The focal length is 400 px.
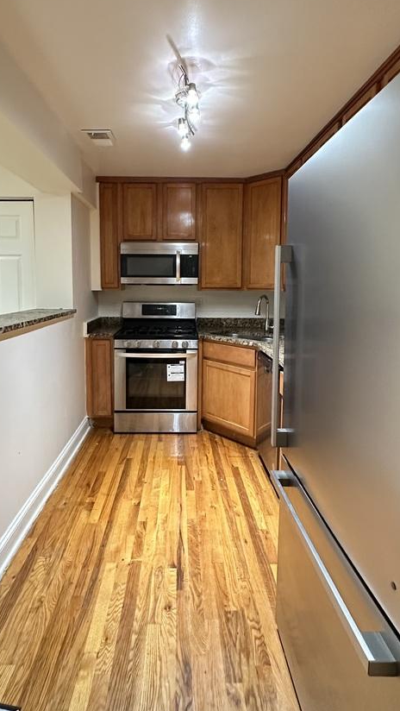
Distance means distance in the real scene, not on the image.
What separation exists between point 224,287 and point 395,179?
3.08 meters

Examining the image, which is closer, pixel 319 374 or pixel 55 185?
pixel 319 374

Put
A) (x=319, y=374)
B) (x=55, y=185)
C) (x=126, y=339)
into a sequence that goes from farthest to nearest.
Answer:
1. (x=126, y=339)
2. (x=55, y=185)
3. (x=319, y=374)

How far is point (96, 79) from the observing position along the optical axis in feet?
5.85

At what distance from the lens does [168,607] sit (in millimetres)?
1795

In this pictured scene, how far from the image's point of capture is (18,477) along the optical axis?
7.13 feet

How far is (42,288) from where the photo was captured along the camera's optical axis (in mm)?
3001

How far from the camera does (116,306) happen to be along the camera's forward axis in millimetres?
4071

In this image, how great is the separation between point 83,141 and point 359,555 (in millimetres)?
2830

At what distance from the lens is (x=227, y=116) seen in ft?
7.38

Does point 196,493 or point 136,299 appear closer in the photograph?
point 196,493

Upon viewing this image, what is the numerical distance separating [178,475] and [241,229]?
2192 mm

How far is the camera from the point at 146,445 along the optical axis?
3430mm

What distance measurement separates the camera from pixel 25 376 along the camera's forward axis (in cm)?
222

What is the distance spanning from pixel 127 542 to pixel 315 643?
1.24 m

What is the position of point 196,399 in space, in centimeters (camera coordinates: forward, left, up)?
(363, 3, -38)

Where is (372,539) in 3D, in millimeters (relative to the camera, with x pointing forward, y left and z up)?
(833, -331, -350)

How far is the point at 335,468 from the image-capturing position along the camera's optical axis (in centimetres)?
100

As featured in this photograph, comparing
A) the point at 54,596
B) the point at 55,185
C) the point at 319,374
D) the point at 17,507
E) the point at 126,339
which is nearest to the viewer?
the point at 319,374

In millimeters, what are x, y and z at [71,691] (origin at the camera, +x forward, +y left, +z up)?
(1426, 431, -1098)

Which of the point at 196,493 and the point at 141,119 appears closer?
the point at 141,119

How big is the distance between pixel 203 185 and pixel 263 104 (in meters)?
1.50

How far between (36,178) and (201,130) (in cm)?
111
